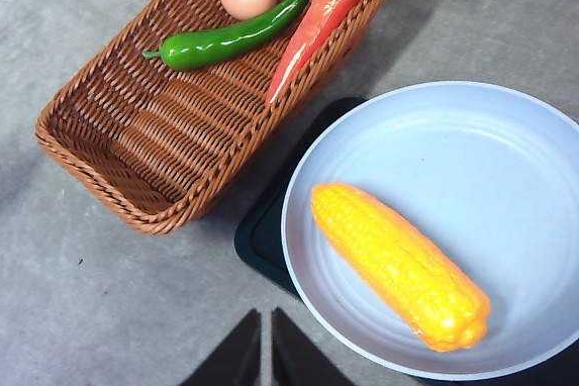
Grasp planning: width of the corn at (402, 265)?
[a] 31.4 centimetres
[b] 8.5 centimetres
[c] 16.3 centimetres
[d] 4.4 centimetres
[d] 4.4 centimetres
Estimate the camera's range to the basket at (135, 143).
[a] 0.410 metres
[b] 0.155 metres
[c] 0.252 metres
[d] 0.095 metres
[a] 0.410 metres
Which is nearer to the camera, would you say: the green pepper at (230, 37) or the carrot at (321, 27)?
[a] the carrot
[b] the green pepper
[a] the carrot
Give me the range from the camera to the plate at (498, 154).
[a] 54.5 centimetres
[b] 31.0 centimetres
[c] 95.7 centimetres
[b] 31.0 centimetres
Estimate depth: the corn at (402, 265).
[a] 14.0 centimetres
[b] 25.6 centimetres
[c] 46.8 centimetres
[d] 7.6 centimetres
[b] 25.6 centimetres
